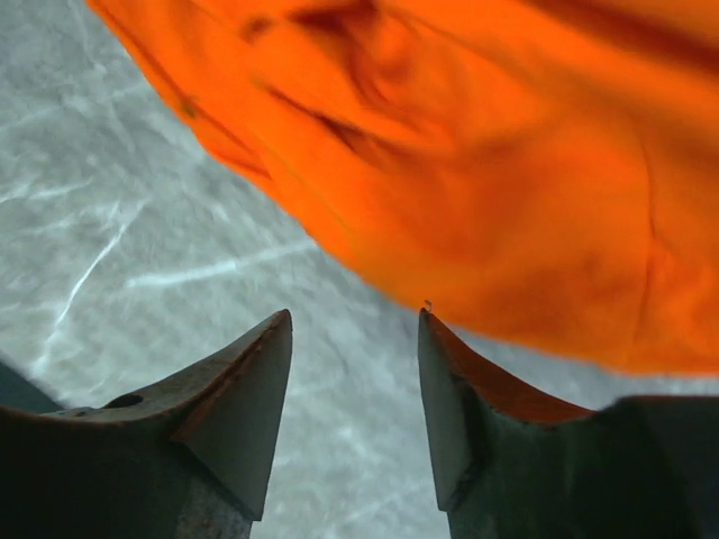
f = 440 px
### How much distance separates the camera from the spot at <412, 340> (inches)? Reply in plain English.
8.1 inches or so.

### Please give distance of the spot at <190, 48> from the spot at <223, 108>. I need it in inches. Reply in plain English.
Roughly 0.9 inches in a straight line.

### Tell me the distance from the viewpoint to the spot at <546, 97>. I need it in inches. Reply in plain English.
Somewhere near 5.9 inches.

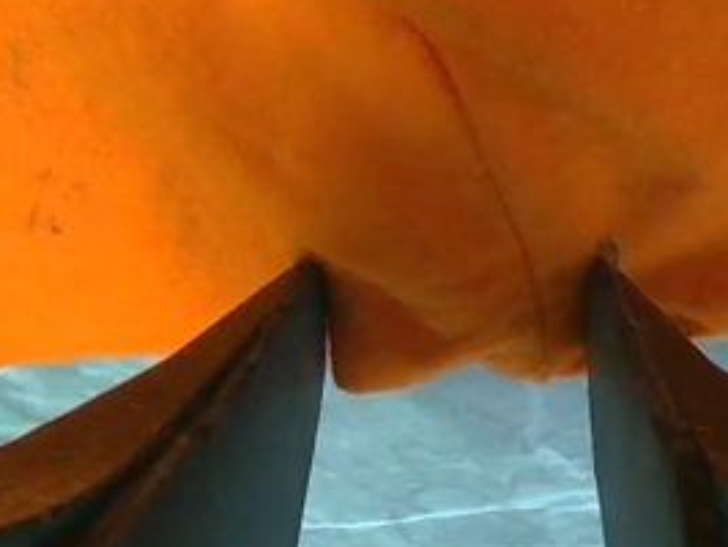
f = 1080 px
### How much distance separates the camera from the spot at <359, 280> (inches)? Reply in plain English.
5.8 inches or so.

### Please give distance of the spot at <359, 280> from the spot at <192, 310>. I need it in inches. Reply in plain English.
Roughly 1.0 inches in a straight line.

### Tell me the distance from the viewpoint to the spot at <192, 310>. I need it in inches. Reply in plain English.
Somewhere near 6.3 inches.

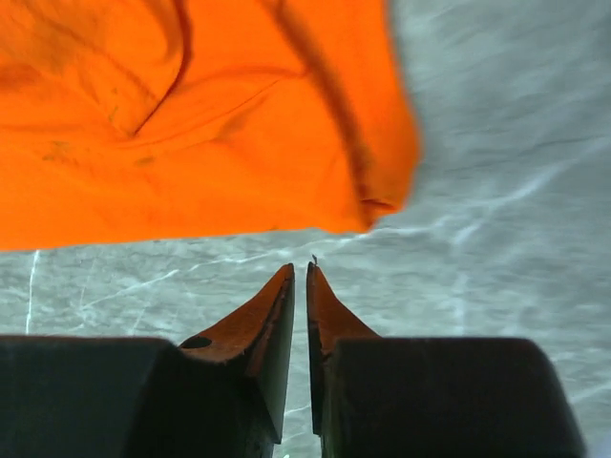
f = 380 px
### How much distance separates the camera from the spot at <64, 156> (inches)? Reply in plain English.
7.6 inches or so.

### Please give distance of the spot at <392, 58> from the spot at <290, 366>. I need it in inches. Reply in plain English.
Roughly 8.9 inches in a straight line.

### Tell me the distance from the viewpoint to the spot at <392, 58>. I need it in inches. Reply in plain English.
Somewhere near 6.1 inches.

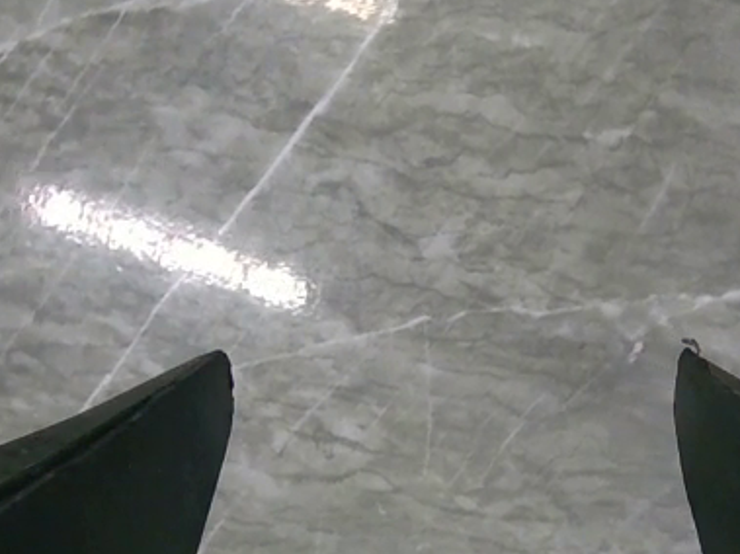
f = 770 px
### How much distance separates the camera from the spot at <41, 86> (inches)? Reply in plain English.
12.5 inches or so.

### Please give distance of the spot at <81, 494> from the spot at <178, 338>. I need it in inches. Reply in plain English.
Roughly 9.2 inches in a straight line.

### Tell me the distance from the viewpoint to the spot at <387, 469>. I need it in inches. Reply in plain English.
Somewhere near 12.7 inches.

